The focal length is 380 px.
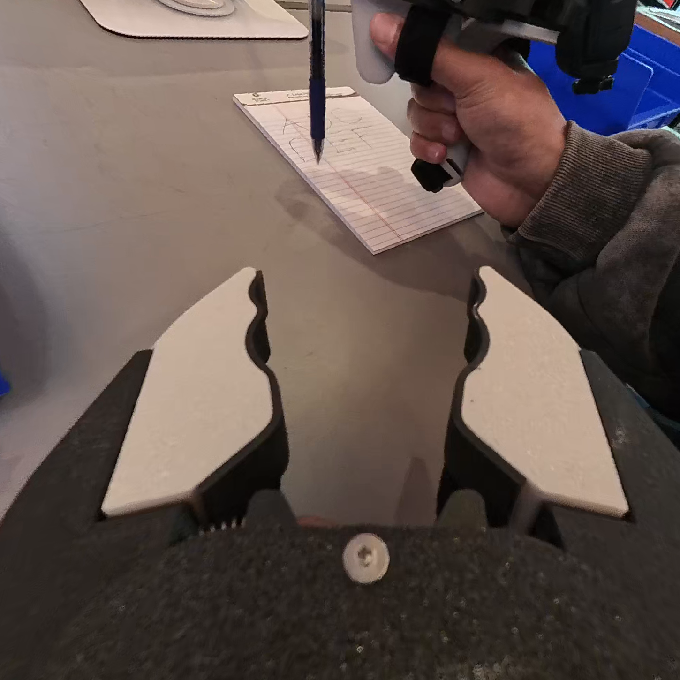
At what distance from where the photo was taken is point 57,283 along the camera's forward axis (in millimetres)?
197

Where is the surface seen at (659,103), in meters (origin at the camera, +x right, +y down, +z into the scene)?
(0.436, -0.322, 0.444)

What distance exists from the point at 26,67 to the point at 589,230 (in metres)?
0.420

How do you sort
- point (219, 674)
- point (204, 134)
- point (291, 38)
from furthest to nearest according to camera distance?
point (291, 38)
point (204, 134)
point (219, 674)

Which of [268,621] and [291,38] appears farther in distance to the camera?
[291,38]

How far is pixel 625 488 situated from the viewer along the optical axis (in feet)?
0.197

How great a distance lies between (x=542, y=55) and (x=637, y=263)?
338 mm

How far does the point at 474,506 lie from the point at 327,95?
1.294ft

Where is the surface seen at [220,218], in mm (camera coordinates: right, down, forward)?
(-75, -79, 241)

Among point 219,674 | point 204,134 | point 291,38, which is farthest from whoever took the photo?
point 291,38

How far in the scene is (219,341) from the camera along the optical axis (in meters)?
0.094

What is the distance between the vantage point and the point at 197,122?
0.291 m

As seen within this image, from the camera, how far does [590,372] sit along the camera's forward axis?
0.260 feet

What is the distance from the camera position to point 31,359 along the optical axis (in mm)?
177

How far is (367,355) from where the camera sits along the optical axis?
20.8 cm

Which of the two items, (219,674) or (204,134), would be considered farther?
(204,134)

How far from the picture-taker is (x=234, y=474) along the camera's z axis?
6.9 centimetres

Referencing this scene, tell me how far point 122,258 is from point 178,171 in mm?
84

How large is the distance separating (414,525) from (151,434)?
0.440 feet

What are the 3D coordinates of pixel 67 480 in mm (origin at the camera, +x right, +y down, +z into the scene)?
(-44, 22, 69)

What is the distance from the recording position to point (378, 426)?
188 millimetres

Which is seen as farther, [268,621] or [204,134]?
[204,134]

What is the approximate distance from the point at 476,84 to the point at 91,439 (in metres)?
0.226
